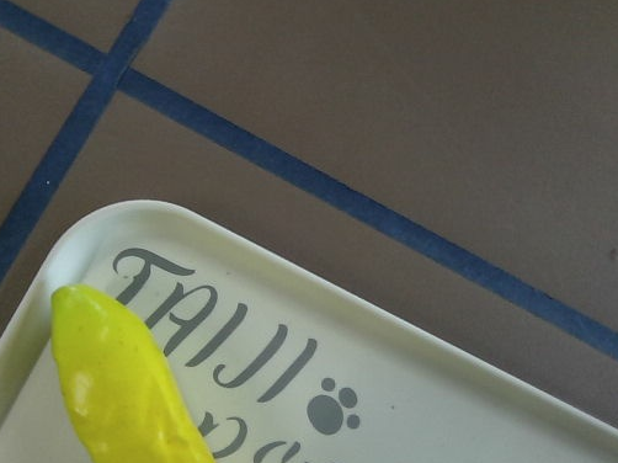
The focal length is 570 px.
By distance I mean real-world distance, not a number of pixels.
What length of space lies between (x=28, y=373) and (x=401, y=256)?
0.454 feet

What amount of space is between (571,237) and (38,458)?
21.3 centimetres

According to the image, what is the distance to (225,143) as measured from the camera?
0.213 m

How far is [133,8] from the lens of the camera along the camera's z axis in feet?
0.703

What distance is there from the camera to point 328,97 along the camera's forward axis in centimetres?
22.3

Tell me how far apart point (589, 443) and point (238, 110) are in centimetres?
18.1

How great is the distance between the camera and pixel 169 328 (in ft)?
0.645

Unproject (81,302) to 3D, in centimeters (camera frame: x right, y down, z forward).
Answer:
(-7.0, 2.2, 17.2)

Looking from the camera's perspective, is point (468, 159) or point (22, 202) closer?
point (22, 202)

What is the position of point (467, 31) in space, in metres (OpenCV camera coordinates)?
(0.064, -0.081, 0.239)

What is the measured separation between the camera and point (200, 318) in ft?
0.653

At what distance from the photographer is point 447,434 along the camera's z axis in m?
0.209

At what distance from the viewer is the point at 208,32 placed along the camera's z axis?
21.8 centimetres

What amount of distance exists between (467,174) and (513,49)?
0.057m

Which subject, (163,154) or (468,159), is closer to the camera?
(163,154)

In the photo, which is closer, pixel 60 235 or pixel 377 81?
pixel 60 235

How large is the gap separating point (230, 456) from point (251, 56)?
147mm

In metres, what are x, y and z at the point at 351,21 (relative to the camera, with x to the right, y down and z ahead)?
(0.017, -0.082, 0.230)

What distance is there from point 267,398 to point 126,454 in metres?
0.054

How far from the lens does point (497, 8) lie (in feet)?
0.797

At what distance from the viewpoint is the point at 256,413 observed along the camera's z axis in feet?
0.649
